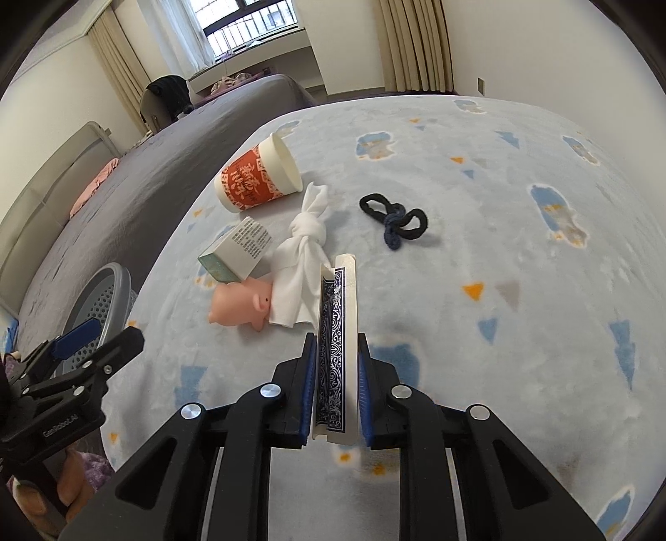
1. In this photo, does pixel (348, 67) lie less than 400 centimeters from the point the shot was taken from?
yep
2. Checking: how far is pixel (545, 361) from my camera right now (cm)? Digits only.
11.6
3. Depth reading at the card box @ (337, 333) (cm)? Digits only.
10.8
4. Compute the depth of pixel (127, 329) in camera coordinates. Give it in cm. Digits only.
12.1
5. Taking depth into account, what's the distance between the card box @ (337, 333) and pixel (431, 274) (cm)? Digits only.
9.8
